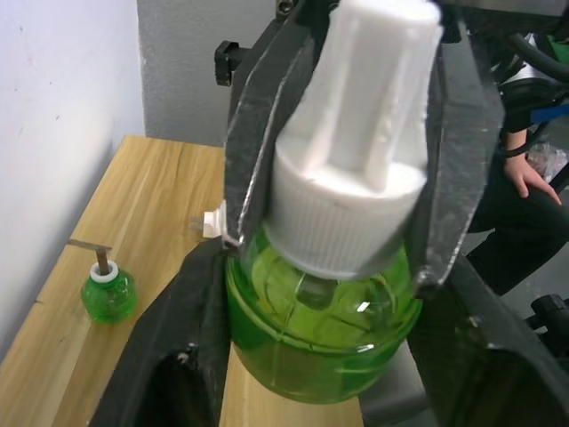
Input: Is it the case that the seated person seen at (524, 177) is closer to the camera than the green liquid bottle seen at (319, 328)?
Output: no
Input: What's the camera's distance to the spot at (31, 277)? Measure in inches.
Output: 14.2 inches
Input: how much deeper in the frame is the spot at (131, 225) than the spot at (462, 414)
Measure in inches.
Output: 13.6 inches
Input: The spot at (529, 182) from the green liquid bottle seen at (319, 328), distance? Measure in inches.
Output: 41.5 inches
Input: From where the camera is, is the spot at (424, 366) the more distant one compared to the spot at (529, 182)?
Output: no
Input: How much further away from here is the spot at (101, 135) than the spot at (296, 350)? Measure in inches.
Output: 17.3 inches
